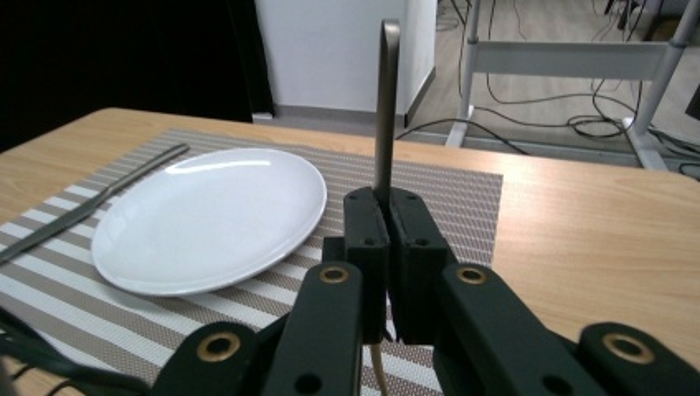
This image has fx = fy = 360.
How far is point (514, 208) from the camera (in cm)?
31.6
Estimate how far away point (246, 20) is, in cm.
176.2
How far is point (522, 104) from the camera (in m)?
1.987
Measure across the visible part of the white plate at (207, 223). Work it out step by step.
Actual span ≈ 19.4 cm
Edges: (95, 260), (323, 184)
Span in pixels = √((323 - 95)² + (260 - 184)²) = 240 px
